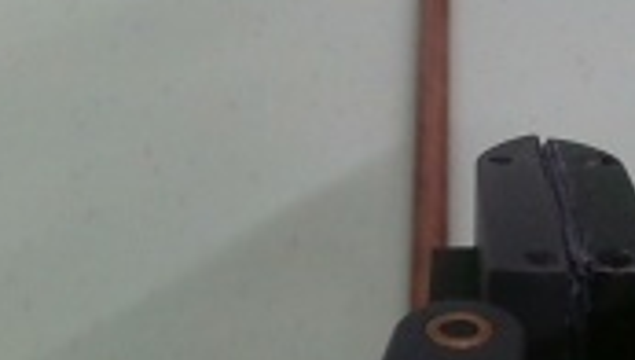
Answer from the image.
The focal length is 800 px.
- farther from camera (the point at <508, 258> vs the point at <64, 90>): The point at <64, 90>.
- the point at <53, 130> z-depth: 13 cm.
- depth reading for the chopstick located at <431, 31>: 14 cm.
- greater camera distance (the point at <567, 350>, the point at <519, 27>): The point at <519, 27>.
